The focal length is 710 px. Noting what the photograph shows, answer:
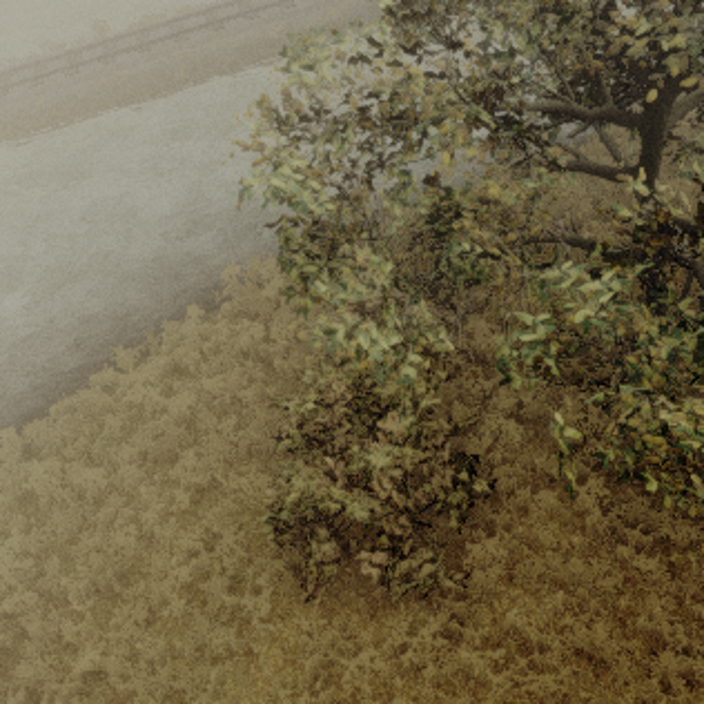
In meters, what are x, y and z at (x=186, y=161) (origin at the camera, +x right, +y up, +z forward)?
(-4.96, 5.70, 20.24)

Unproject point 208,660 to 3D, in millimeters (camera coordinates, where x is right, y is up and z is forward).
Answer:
(-2071, -4182, 10797)

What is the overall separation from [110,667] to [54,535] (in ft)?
9.52

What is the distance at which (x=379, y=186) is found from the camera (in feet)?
58.0

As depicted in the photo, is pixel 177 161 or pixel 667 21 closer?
pixel 667 21

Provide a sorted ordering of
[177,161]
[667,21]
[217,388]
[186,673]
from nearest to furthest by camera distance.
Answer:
[667,21] < [186,673] < [217,388] < [177,161]

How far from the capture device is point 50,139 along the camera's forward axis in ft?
75.2

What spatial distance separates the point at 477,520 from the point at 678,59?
6.79m

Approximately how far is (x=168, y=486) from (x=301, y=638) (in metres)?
3.69

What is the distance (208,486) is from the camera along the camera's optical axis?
12622 mm

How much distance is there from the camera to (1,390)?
49.4 feet

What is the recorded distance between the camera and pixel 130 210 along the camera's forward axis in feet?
62.2

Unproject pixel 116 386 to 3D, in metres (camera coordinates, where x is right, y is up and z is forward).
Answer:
(-4.81, -0.64, 14.49)

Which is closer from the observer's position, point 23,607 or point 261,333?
point 23,607

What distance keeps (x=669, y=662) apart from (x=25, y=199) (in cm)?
1922

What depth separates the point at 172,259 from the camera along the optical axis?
1710 cm

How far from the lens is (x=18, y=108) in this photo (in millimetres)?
23451

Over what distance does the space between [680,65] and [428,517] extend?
23.0ft

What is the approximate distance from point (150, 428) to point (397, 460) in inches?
238

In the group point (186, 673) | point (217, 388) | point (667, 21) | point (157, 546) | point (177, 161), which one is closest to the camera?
point (667, 21)

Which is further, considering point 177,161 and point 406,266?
point 177,161

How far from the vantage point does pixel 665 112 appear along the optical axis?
364 inches

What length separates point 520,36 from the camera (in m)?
8.10
